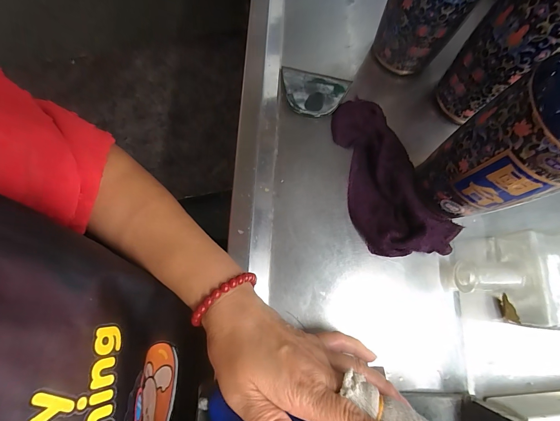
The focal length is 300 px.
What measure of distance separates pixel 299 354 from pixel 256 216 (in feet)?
0.464

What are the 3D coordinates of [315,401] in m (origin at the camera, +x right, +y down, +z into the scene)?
(0.023, 0.120, 0.186)

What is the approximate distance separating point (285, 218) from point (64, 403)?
0.715ft

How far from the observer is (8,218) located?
0.168 m

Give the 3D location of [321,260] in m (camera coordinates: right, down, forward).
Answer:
(0.042, 0.051, 0.301)

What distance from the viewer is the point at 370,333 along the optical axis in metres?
0.291

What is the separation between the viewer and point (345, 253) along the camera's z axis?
305mm

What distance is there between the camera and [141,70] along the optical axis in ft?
3.394

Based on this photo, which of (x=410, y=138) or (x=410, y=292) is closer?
(x=410, y=292)

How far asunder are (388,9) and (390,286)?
0.297 m

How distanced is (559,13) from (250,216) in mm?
293

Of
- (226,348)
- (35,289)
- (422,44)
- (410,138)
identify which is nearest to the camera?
(35,289)

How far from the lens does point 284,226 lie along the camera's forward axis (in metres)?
0.310

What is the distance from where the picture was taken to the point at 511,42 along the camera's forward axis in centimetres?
25.0

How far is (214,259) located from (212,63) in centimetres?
95.8

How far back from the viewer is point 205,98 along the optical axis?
3.223ft

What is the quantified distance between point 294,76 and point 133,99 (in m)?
0.859

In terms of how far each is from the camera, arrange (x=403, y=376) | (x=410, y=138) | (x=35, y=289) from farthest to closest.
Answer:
(x=410, y=138) > (x=403, y=376) > (x=35, y=289)

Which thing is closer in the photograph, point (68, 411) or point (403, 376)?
point (68, 411)

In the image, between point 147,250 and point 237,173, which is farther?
point 237,173

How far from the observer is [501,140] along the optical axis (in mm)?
205

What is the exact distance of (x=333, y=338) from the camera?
0.830 feet

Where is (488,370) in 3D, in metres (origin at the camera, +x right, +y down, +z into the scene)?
(0.201, 0.154, 0.285)
